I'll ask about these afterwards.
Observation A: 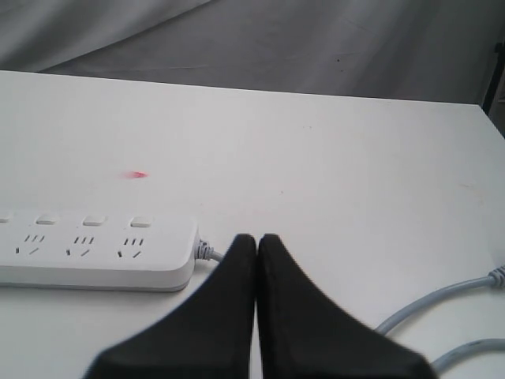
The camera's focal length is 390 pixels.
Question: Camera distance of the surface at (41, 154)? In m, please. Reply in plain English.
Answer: The distance from the camera to the surface at (41, 154) is 0.497 meters.

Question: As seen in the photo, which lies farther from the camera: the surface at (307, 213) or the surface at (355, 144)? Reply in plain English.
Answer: When the surface at (307, 213) and the surface at (355, 144) are compared by camera distance, the farther is the surface at (355, 144).

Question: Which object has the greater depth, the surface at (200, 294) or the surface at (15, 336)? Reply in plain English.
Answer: Between the surface at (200, 294) and the surface at (15, 336), the object deeper in the scene is the surface at (15, 336).

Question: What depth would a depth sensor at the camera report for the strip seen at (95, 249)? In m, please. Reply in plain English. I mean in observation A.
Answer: The camera is separated from the strip seen at (95, 249) by 0.319 meters.

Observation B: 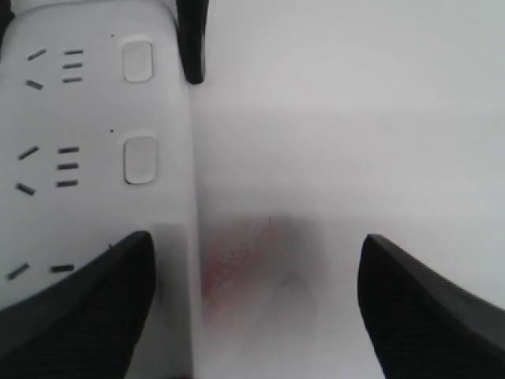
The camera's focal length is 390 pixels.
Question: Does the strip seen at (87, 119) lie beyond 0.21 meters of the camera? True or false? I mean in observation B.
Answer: false

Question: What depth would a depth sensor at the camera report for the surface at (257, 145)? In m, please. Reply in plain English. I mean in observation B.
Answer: The depth of the surface at (257, 145) is 0.172 meters.

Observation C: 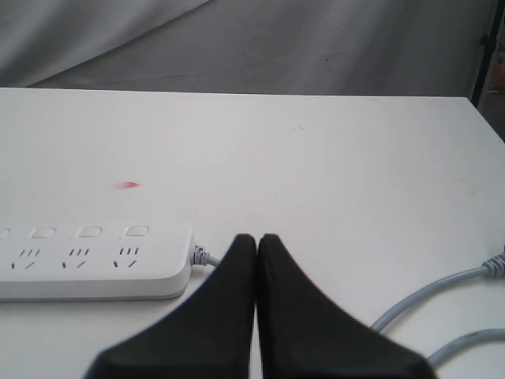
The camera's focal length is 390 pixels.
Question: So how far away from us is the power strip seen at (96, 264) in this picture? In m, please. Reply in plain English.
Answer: The distance from the camera to the power strip seen at (96, 264) is 0.317 meters.

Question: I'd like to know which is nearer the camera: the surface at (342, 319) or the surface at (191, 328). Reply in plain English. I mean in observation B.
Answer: In the comparison between the surface at (342, 319) and the surface at (191, 328), the closer to the camera is the surface at (191, 328).

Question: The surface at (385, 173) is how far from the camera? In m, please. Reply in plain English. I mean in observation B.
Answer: The camera sees the surface at (385, 173) at a depth of 0.168 meters.

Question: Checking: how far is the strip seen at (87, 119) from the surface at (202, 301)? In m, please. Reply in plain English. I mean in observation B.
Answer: A string stretched from the strip seen at (87, 119) to the surface at (202, 301) would measure 0.082 meters.

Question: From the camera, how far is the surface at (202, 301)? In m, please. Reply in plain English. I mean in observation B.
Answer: The surface at (202, 301) has a depth from the camera of 0.151 meters.

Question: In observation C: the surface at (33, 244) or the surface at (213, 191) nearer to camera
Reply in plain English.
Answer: Between the surface at (33, 244) and the surface at (213, 191), the lens is nearest to the surface at (33, 244).

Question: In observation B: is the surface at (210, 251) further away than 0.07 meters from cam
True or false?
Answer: true

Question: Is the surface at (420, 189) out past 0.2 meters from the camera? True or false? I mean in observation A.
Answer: true

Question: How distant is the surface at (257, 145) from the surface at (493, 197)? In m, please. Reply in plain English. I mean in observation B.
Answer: The 3D distance between the surface at (493, 197) and the surface at (257, 145) comes to 0.101 meters.

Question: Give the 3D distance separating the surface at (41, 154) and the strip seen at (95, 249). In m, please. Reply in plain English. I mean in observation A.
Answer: The surface at (41, 154) and the strip seen at (95, 249) sit about 0.241 meters from each other.

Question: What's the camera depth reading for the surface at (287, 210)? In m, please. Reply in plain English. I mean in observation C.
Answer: The estimated depth of the surface at (287, 210) from the camera is 0.420 meters.

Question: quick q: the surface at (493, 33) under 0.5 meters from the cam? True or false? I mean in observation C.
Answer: false

